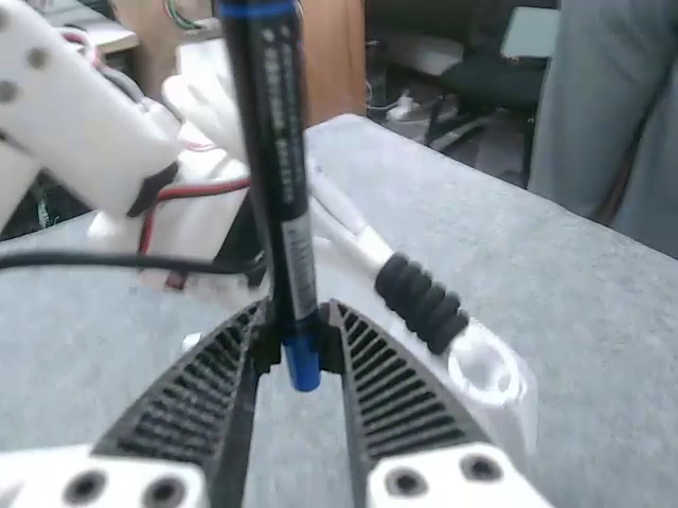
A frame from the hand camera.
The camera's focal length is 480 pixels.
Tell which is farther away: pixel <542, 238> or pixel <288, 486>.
Pixel <542, 238>.
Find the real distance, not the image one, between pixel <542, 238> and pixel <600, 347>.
~15.1cm.
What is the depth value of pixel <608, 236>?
~51.8cm.
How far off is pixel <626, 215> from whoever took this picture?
~85.5cm.
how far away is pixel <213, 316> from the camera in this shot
~47.2cm.
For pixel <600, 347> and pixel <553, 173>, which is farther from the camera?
Pixel <553, 173>.
